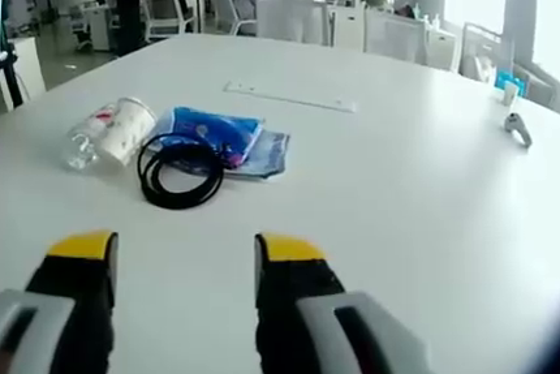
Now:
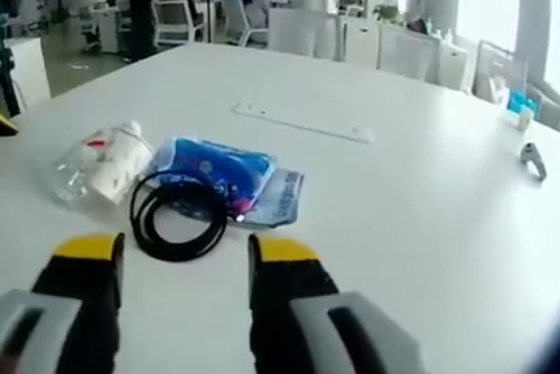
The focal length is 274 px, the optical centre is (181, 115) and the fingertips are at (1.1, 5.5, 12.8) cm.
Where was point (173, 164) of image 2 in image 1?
[174, 129]
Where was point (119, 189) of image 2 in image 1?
[127, 150]
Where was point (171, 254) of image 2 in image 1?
[174, 203]
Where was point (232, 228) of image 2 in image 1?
[228, 180]
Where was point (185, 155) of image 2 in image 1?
[183, 121]
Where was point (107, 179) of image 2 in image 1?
[116, 141]
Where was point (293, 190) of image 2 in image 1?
[281, 147]
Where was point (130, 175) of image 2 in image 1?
[136, 138]
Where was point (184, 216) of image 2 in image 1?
[184, 173]
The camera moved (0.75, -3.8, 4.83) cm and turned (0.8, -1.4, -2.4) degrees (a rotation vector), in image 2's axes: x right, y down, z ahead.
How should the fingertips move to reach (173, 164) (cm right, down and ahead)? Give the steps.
In image 1: (174, 129)
Lens distortion: small
Without the rotation = (174, 129) rotated by (-0.8, 1.4, 2.4) degrees = (180, 133)
Shift in y = 133 - 164 = -31 px
Pixels from centre = 133 - 115 = 18 px
Depth = (focal length × move down - pixels from centre × move ahead) / shift = (274 × (-3.8) - 18 × 4.83) / (-31) = (-1041.2 - 86.94) / (-31) = -1128.14 / (-31) = 36.4 cm
Right of the camera ≈ -1.0 cm
Down from the camera ≈ 6.7 cm
From the fingertips = (right, down, depth) - fingertips = (-1.0, 6.7, 36.4) - (1.1, 5.5, 12.8) = (-2.1, 1.2, 23.6) cm
Between the fingers? no
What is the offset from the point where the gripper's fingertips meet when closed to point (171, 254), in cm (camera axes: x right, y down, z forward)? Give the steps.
In image 1: (174, 203)
Lens distortion: too large to triangulate
Estimated depth ≈ 25.6 cm
Right of the camera ≈ -1.0 cm
Down from the camera ≈ 14.4 cm
From the fingertips = (right, down, depth) - fingertips = (-1.0, 14.4, 25.6) - (1.1, 5.5, 12.8) = (-2.1, 8.9, 12.8) cm
Between the fingers? no
